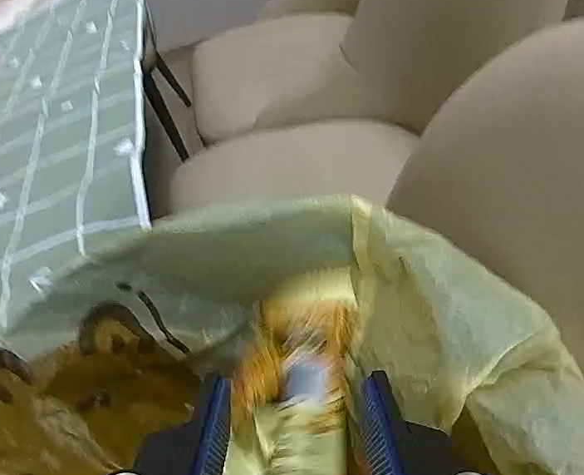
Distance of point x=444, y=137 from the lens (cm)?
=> 22.4cm
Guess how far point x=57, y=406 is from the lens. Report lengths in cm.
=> 16.3cm
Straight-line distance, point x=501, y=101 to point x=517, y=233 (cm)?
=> 5.3cm
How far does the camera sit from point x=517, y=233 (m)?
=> 0.181m
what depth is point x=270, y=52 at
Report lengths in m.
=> 1.043m
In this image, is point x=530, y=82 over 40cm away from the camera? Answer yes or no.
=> no
